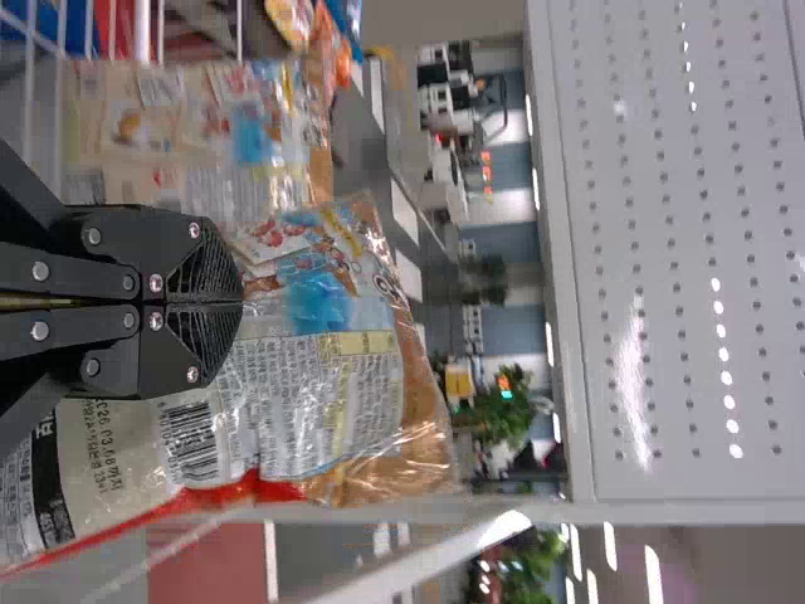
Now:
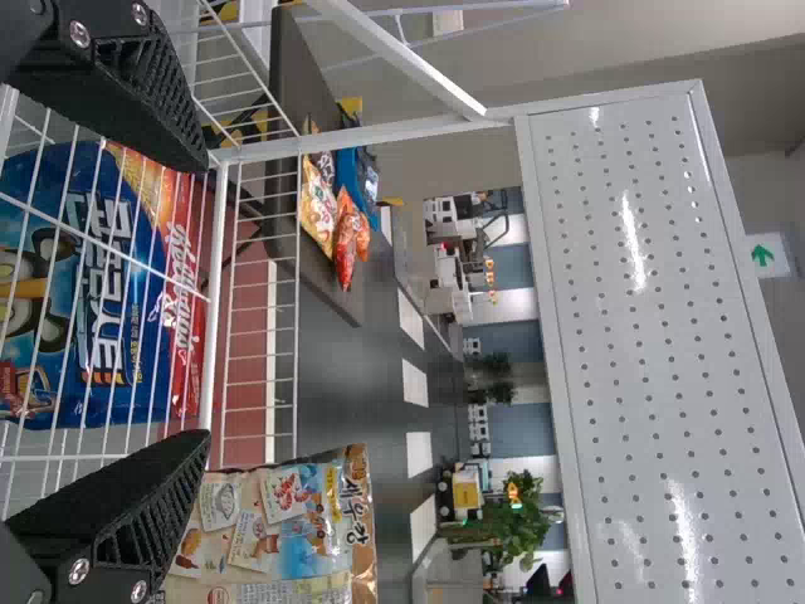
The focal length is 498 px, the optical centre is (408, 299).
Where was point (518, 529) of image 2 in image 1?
[507, 415]
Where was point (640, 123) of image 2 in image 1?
out of view
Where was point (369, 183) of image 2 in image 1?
[351, 7]
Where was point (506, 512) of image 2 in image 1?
[496, 401]
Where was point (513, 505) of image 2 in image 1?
[504, 393]
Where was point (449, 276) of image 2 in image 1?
[444, 170]
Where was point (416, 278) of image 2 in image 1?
[410, 170]
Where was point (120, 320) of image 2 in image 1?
out of view
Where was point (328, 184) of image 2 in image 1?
out of view
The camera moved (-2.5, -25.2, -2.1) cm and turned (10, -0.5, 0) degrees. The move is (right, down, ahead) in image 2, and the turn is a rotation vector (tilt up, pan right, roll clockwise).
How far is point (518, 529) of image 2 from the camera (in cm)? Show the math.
Same point in image 1: (507, 415)
Lens distortion: small
With the camera's turn undone = (507, 415) rotated by (-10, 0.5, 0) degrees = (518, 512)
Disparity in y = 512 − 529 = -17 px
Pixels from centre = 512 − 299 = 213 px
Depth = (focal length × move down − pixels from centre × move ahead) / disparity = (498 × (-25.2) − 213 × (-2.1)) / (-17) = (-12549.6 − (-447.3)) / (-17) = -12102.3 / (-17) = 711.9 cm
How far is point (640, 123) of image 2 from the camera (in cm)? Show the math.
Same point in image 1: out of view, so can't triangulate
Depth by eye ≈ 50.1 cm
